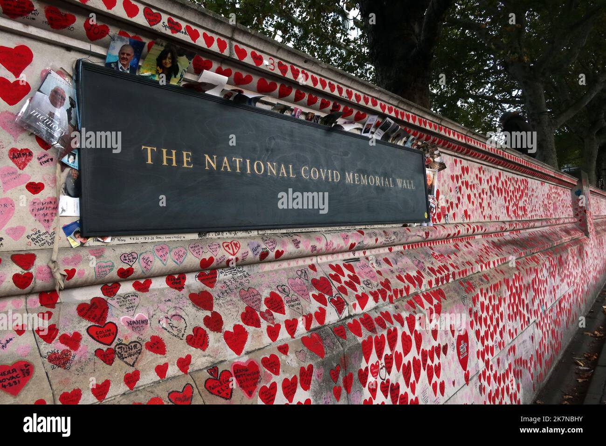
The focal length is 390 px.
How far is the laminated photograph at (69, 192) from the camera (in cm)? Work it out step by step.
Endpoints: (69, 167), (69, 217)
True size ≈ 14.3 cm
Apparent size = 217 − 167 = 50 px
Distance from the camera = focal length × true size / apparent size = 390 × 14.3 / 50 = 111.5 cm
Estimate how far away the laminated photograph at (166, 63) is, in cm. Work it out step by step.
Endpoints: (145, 56), (187, 70)
True size ≈ 15.4 cm
Apparent size = √((187 − 145)² + (70 − 56)²) = 44 px
Distance from the camera = focal length × true size / apparent size = 390 × 15.4 / 44 = 136.5 cm
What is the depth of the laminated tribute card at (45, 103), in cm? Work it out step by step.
Endpoints: (70, 81), (34, 134)
True size ≈ 17.7 cm
Apparent size = √((70 − 34)² + (134 − 81)²) = 64 px
Distance from the camera = focal length × true size / apparent size = 390 × 17.7 / 64 = 107.9 cm
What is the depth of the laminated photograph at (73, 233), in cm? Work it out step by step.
Endpoints: (70, 223), (81, 246)
True size ≈ 7.5 cm
Apparent size = √((81 − 70)² + (246 − 223)²) = 25 px
Distance from the camera = focal length × true size / apparent size = 390 × 7.5 / 25 = 117.0 cm
